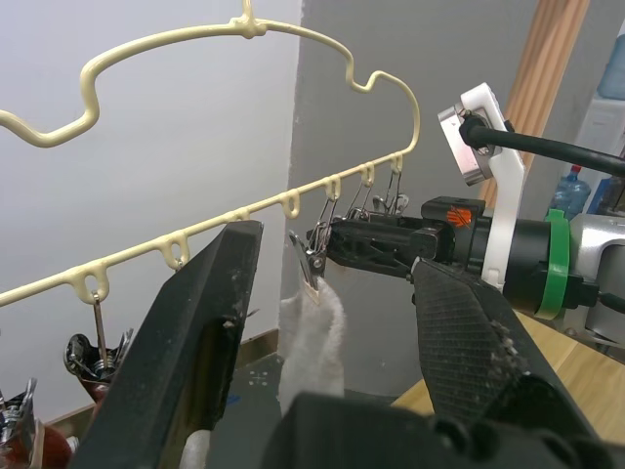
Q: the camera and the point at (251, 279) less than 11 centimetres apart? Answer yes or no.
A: Yes
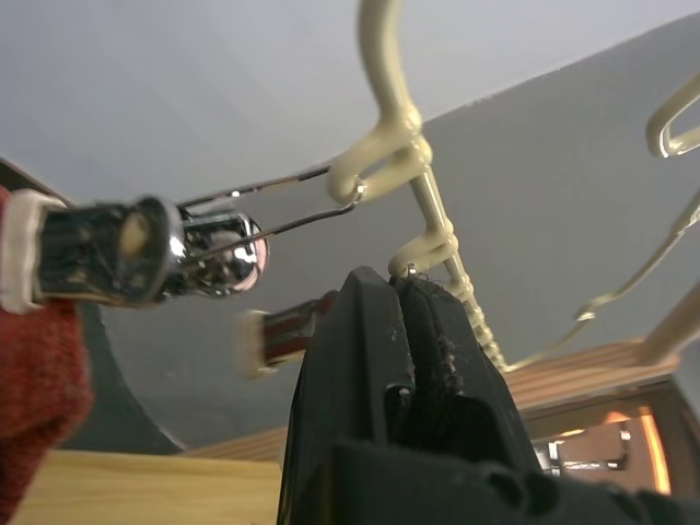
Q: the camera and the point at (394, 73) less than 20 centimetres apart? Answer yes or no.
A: Yes
